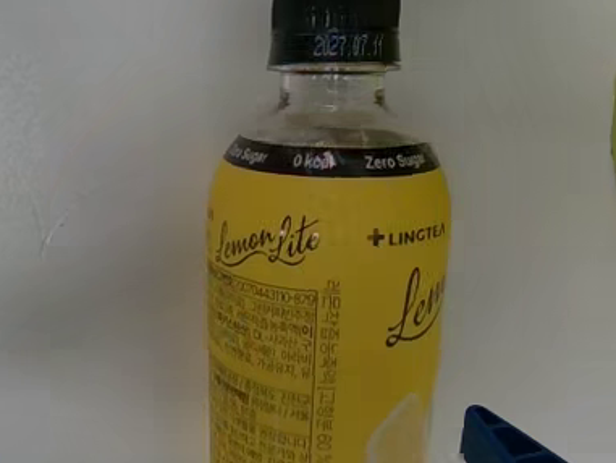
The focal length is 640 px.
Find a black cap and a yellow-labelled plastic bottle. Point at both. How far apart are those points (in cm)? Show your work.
Black cap: pixel (337, 16), depth ≈ 14.2 cm
Yellow-labelled plastic bottle: pixel (327, 251), depth ≈ 13.9 cm
Offset in the image plane ≈ 5.3 cm
Depth offset = 14.2 − 13.9 = 0.3 cm
Straight-line distance = √(offset in the image plane² + depth offset²) = √(5.3² + 0.3²) = 5.3 cm
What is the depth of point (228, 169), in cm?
15.4
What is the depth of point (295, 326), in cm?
14.6
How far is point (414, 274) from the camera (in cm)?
14.4
